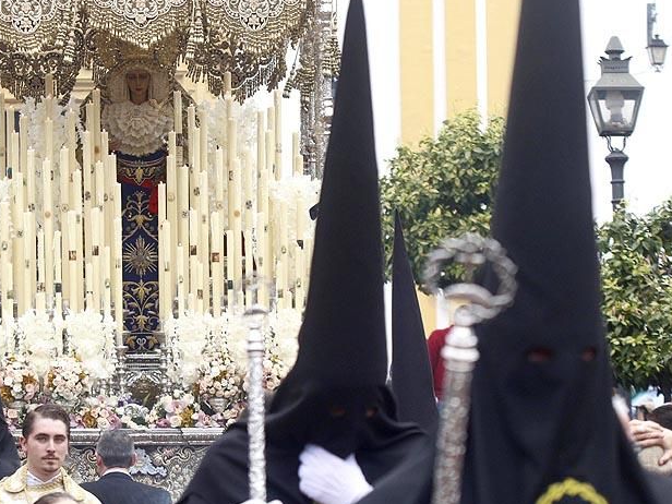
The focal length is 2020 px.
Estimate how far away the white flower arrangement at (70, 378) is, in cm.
1279.7
